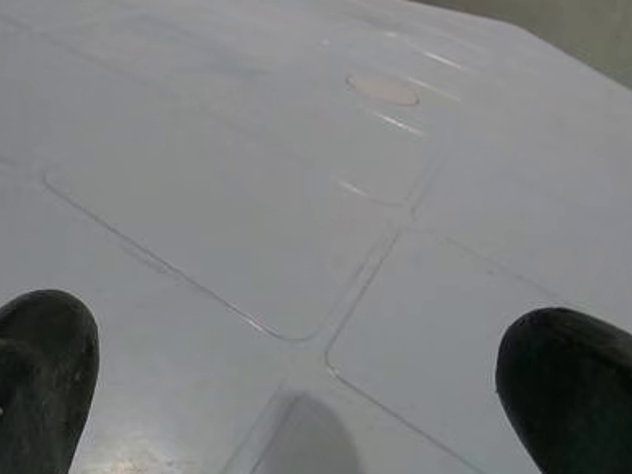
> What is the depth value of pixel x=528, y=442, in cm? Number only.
9.9
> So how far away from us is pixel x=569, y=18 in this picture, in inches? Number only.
41.1
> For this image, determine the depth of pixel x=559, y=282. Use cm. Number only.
26.3
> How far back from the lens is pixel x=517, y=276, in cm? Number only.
25.8
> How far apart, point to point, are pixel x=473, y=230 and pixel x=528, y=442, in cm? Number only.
19.0
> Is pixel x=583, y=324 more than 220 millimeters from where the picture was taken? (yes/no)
no
